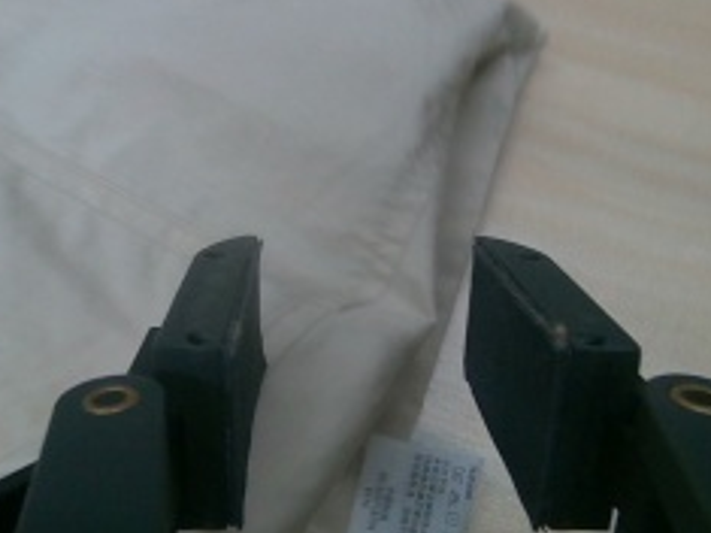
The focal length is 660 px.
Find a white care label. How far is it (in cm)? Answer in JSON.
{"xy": [419, 510], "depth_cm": 14.1}
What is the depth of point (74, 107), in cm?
18.7
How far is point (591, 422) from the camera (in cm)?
7.3
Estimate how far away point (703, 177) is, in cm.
17.2
